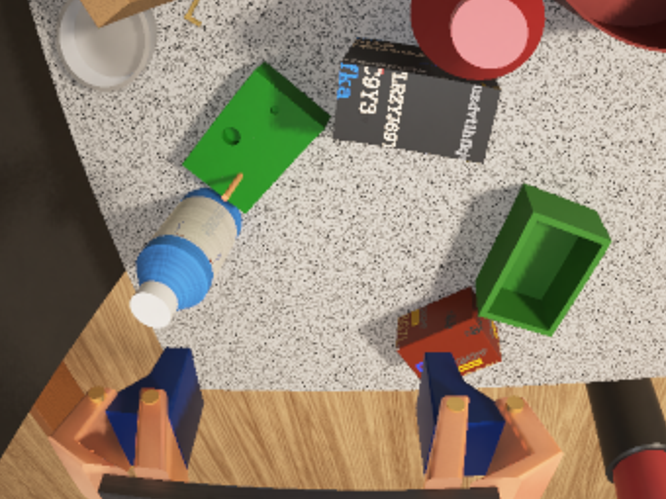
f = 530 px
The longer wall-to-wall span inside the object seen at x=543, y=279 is 3.4 inches.
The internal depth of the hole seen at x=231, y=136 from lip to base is 0.3 inches.
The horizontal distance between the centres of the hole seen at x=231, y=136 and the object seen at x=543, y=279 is 9.7 inches.
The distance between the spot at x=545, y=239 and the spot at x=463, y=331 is 3.9 inches.
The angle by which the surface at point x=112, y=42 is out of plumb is 90°.
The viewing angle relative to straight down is 34°.
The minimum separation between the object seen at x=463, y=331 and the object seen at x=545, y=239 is 0.2 inches.
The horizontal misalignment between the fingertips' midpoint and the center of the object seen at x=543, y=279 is 6.7 inches.
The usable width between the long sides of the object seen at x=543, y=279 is 2.2 inches.
